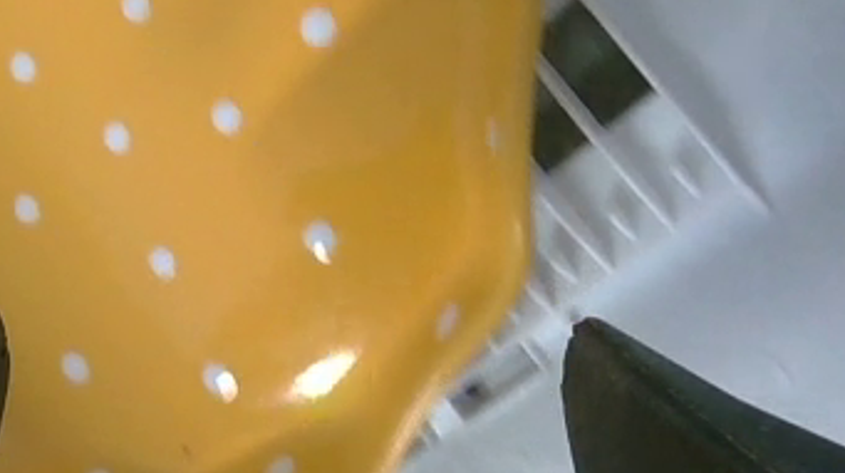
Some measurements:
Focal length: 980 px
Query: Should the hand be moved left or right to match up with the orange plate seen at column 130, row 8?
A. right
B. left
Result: B. left
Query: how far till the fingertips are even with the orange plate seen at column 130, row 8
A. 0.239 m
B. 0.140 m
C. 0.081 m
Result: C. 0.081 m
